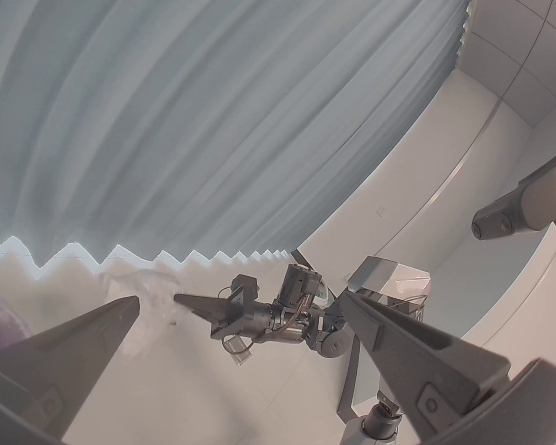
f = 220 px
Prompt: From this vantage point, how far off is the surface at (123,119)?
Response: Close to 0.380 metres.

Prompt: From this vantage point, how far off is the surface at (381,228)?
Response: Close to 2.125 metres.

Prompt: From this vantage point, how far off is the surface at (420,221)?
Response: Close to 2.000 metres.

Prompt: From this vantage point, how far off is the surface at (79,191)?
Response: Close to 0.401 metres.

Prompt: From this vantage point, how far off is the surface at (272,360)?
Response: Close to 1.020 metres.

